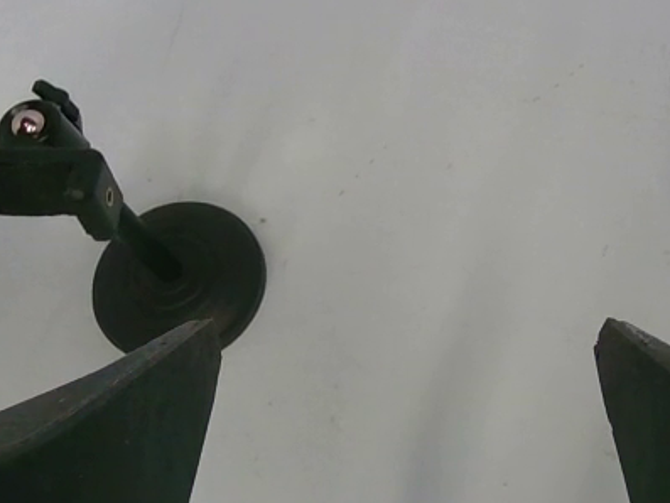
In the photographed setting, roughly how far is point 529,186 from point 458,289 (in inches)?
3.52

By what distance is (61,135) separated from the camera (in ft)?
0.950

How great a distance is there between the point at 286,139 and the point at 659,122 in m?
0.266

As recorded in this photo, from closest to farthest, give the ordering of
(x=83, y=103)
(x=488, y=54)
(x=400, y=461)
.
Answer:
(x=400, y=461)
(x=488, y=54)
(x=83, y=103)

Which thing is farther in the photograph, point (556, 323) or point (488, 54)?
point (488, 54)

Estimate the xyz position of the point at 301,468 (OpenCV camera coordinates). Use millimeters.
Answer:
(-19, 126, 386)

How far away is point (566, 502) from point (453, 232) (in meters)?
0.180

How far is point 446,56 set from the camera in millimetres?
495

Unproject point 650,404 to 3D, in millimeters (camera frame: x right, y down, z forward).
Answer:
(56, 27, 111)

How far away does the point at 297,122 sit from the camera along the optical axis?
49.0 centimetres

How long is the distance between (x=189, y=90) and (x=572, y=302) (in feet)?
1.061

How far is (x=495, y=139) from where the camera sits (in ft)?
1.503

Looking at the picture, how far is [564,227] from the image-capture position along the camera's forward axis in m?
0.421

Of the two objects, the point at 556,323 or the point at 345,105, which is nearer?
the point at 556,323

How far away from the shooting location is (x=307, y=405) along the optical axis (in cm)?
40.1

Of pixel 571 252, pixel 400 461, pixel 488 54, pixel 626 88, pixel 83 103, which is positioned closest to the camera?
pixel 400 461

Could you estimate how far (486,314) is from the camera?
1.330 ft

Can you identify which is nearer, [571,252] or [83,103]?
[571,252]

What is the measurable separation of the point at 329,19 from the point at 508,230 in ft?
0.755

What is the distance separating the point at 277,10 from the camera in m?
0.540

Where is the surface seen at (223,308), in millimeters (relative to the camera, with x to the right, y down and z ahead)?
(-68, 35, 419)

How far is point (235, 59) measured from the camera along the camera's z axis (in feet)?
1.721

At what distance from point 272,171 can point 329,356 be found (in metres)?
0.143
